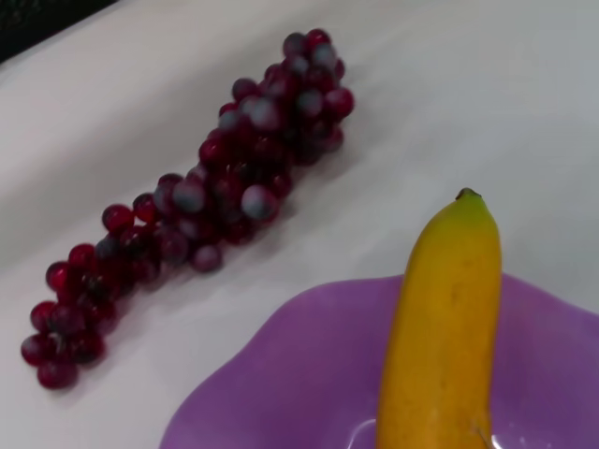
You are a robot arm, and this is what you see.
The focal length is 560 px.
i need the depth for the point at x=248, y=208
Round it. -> 30 centimeters.
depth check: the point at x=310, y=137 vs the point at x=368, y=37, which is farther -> The point at x=368, y=37.
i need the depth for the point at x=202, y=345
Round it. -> 30 centimeters.
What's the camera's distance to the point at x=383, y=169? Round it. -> 36 centimeters.
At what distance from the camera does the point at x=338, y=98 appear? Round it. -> 31 centimeters.
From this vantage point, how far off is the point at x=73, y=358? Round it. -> 29 centimeters.
